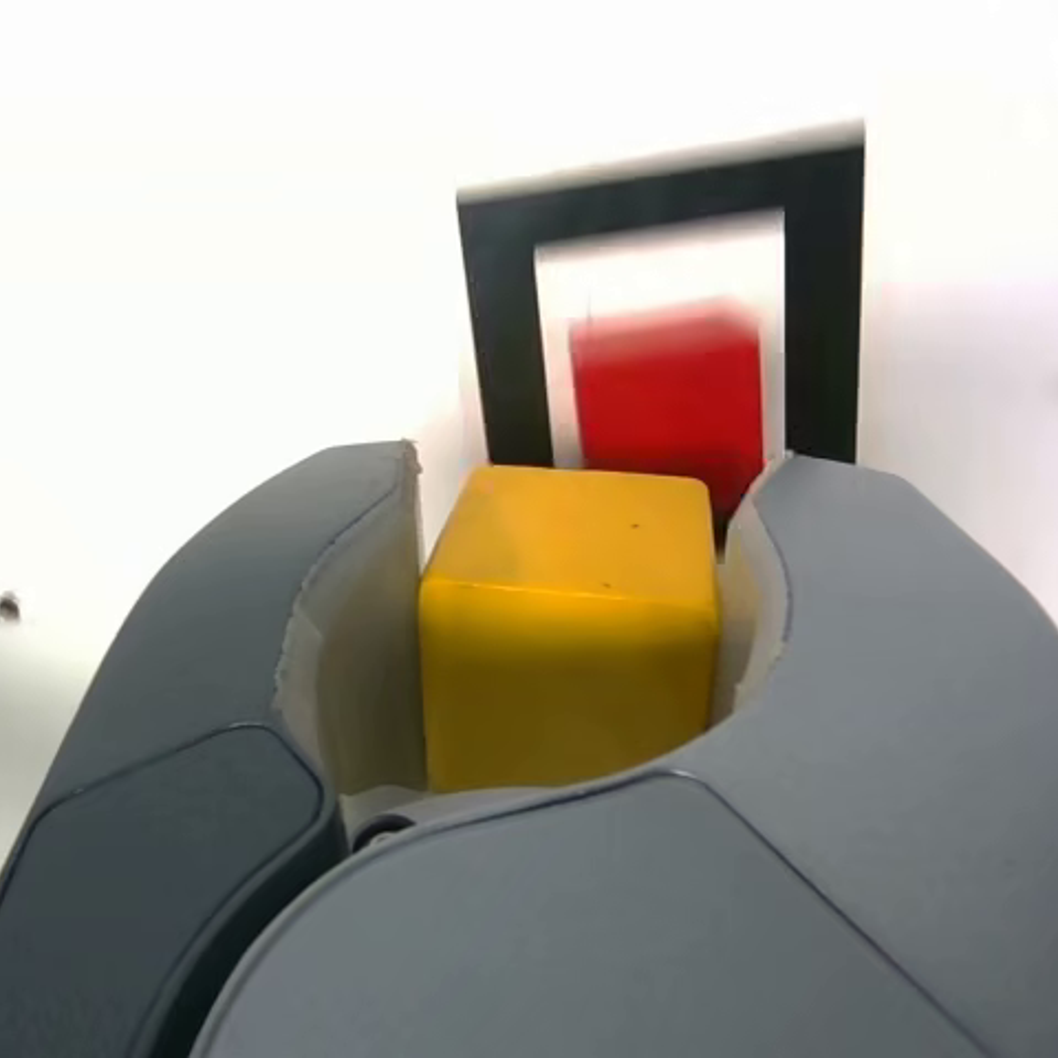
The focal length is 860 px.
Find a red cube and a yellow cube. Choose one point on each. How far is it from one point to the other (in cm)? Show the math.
Red cube: pixel (666, 384), depth ~ 19.0 cm
Yellow cube: pixel (567, 594), depth ~ 11.6 cm
Gap in the image plane ~ 5.4 cm
Depth gap = 19.0 - 11.6 = 7.4 cm
Distance = sqrt(gap in the image plane**2 + depth gap**2) = sqrt(5.4**2 + 7.4**2) = 9.2 cm
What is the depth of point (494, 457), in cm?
24.2
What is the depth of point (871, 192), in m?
0.20
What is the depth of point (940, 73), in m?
0.19
